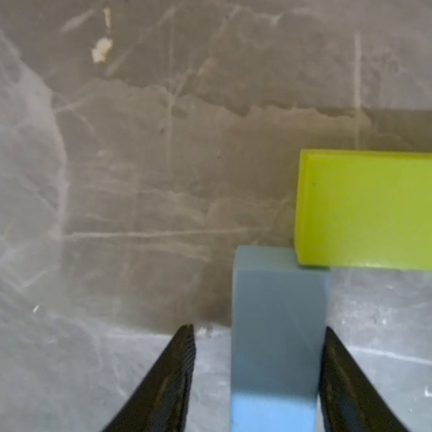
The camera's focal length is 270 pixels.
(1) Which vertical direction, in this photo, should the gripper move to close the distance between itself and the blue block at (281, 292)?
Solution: up
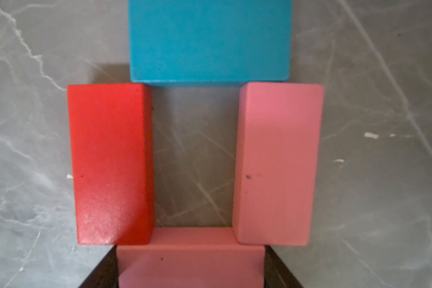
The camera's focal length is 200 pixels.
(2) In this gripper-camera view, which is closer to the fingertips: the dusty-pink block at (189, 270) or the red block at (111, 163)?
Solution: the dusty-pink block
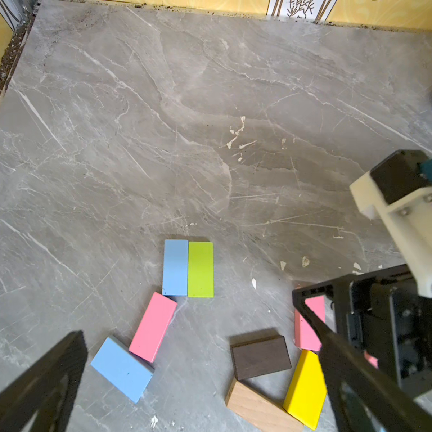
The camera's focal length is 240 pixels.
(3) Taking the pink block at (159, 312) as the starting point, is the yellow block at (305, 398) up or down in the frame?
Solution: down
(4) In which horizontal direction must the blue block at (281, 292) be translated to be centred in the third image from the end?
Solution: left
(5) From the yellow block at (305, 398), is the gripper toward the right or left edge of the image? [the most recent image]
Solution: left
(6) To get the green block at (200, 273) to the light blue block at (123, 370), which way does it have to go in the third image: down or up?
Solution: down
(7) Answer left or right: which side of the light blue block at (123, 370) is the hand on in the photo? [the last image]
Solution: right
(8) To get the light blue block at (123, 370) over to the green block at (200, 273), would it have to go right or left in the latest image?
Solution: right
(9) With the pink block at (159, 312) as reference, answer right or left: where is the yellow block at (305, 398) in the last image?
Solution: right
